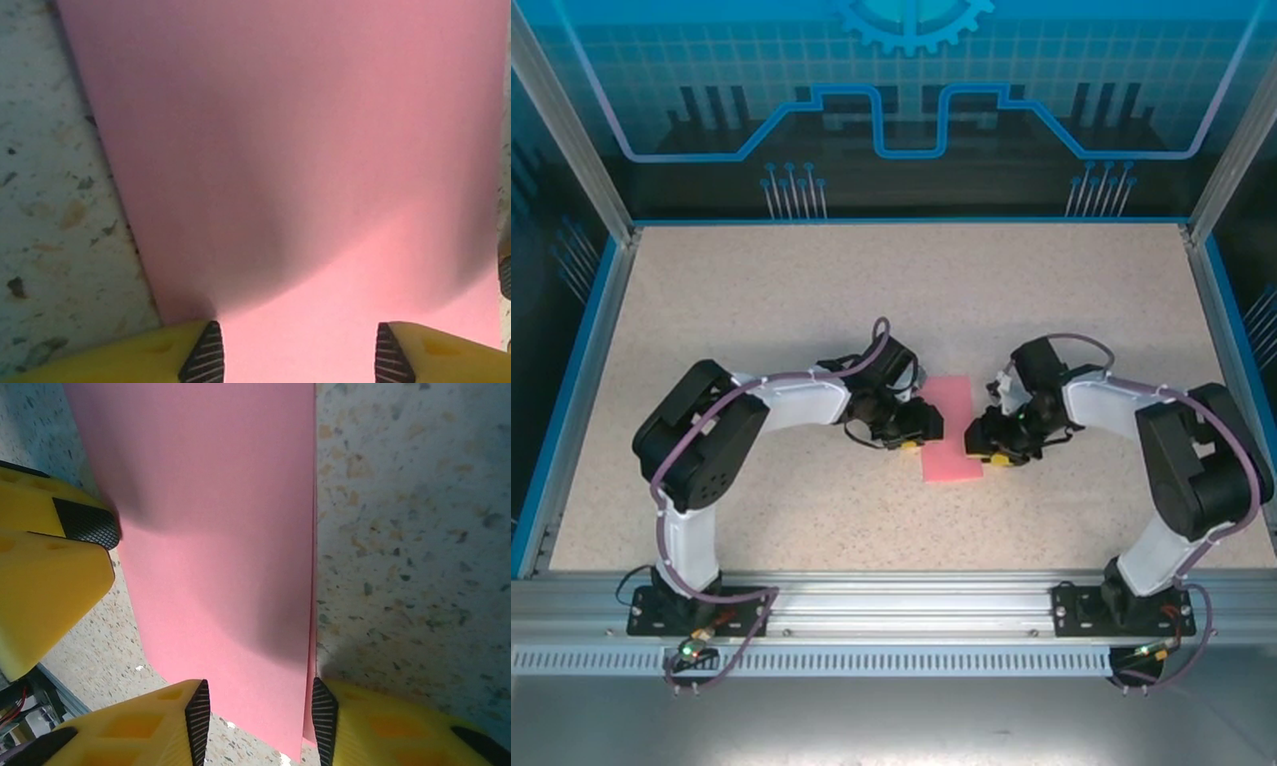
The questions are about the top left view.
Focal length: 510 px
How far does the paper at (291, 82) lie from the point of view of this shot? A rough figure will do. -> 0.09 m
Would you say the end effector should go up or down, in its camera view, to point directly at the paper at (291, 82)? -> up
